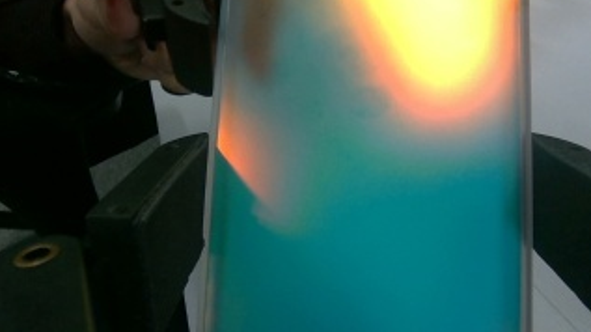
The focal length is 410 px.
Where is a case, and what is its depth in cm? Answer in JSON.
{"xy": [370, 148], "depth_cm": 8.0}
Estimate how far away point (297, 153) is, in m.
0.081
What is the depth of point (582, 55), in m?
0.365
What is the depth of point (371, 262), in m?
0.078
